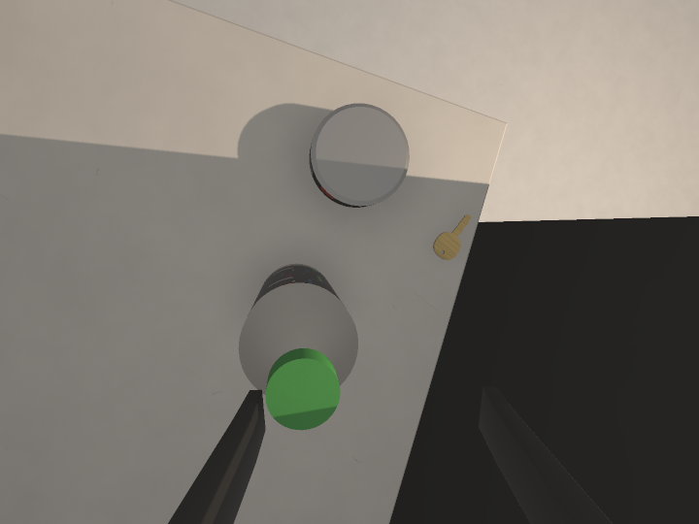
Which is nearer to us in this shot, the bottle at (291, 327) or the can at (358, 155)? The bottle
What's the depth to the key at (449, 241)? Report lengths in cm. Approximately 36.4 centimeters
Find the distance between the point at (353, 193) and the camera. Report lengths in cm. Approximately 31.3 centimeters
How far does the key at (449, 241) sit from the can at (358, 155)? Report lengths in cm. Approximately 12.5 centimeters
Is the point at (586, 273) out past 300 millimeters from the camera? Yes
